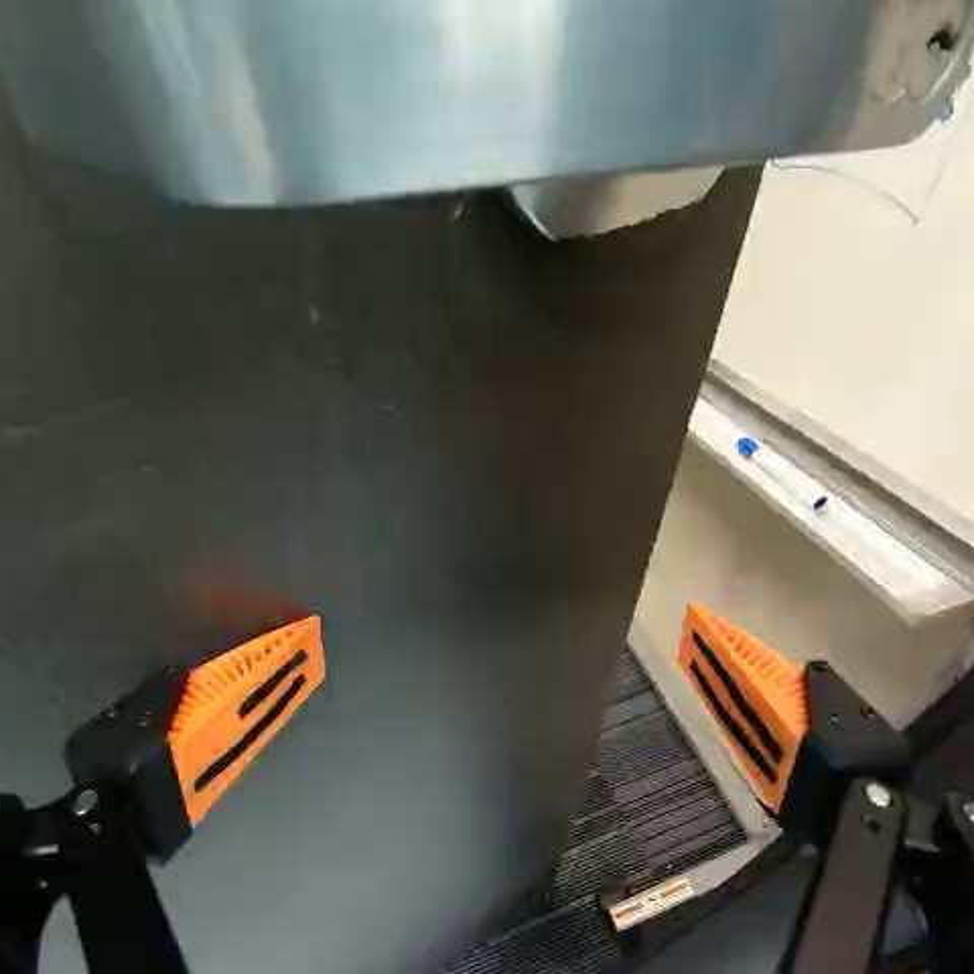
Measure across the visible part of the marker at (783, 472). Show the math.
True size ≈ 12.0 cm
Opposite edges: (738, 439), (826, 505)
Apparent size = √((826 - 738)² + (505 - 439)²) = 110 px
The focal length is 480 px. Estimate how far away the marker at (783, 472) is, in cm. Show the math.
Depth = focal length × true size / apparent size = 480 × 12.0 / 110 = 52.4 cm
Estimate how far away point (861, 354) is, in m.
0.453
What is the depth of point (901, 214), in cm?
39.4
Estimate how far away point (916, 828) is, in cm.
10.0
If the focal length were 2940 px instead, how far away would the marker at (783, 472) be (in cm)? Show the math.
Depth = focal length × true size / apparent size = 2940 × 12.0 / 110 = 320.7 cm
